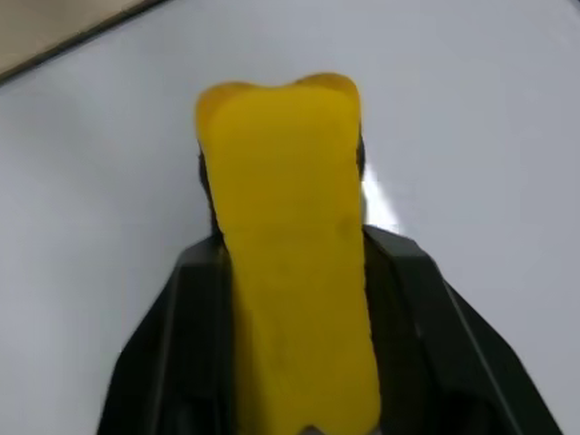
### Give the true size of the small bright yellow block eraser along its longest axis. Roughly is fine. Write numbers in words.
Six centimetres.

